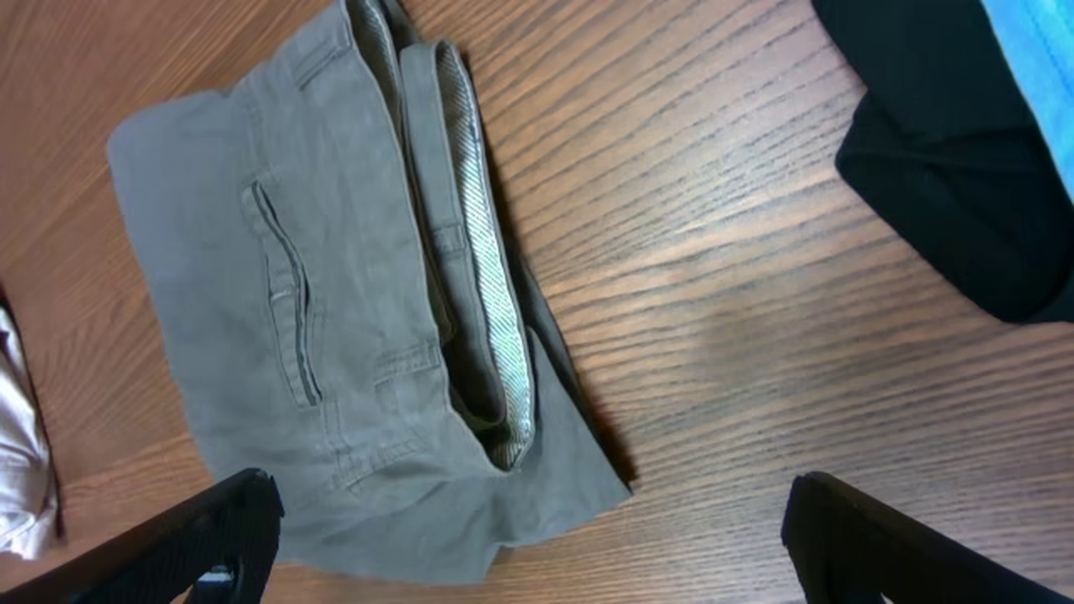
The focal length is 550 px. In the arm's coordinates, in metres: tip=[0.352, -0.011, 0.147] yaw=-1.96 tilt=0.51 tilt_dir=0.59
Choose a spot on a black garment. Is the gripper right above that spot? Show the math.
Black garment: at (945, 160)
Spot straight below the gripper: (687, 330)
Gap right in the image ≈ 0.082 m
Gap up in the image ≈ 0.068 m
Image right, in the arm's axes = (cos(yaw), sin(yaw)) = (cos(-1.96), sin(-1.96)) = (-0.379, -0.925)
Image up, in the arm's axes = (-sin(yaw), cos(yaw)) = (0.925, -0.379)
Move = gap right × image right + gap up × image up = 0.082 × (-0.379, -0.925) + 0.068 × (0.925, -0.379) = (0.032, -0.102) m
New position = tip + move = (0.352, -0.011) + (0.032, -0.102) = (0.384, -0.113) m
Length of the move = √(0.032² + (-0.102)²) = 0.107 m
Lined up (within 0.02 m)? 0.107 ≥ 0.02, so no
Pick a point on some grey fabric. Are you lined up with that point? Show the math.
Grey fabric: at (304, 193)
Spot straight below the gripper: (687, 330)
Gap right in the image ≈ -0.202 m
Gap up in the image ≈ 0.060 m
Image right, in the arm's axes = (cos(yaw), sin(yaw)) = (cos(-1.96), sin(-1.96)) = (-0.379, -0.925)
Image up, in the arm's axes = (-sin(yaw), cos(yaw)) = (0.925, -0.379)
Move = gap right × image right + gap up × image up = -0.202 × (-0.379, -0.925) + 0.060 × (0.925, -0.379) = (0.132, 0.164) m
New position = tip + move = (0.352, -0.011) + (0.132, 0.164) = (0.484, 0.153) m
Length of the move = √(0.132² + 0.164²) = 0.211 m
Lined up (within 0.02 m)? 0.211 ≥ 0.02, so no
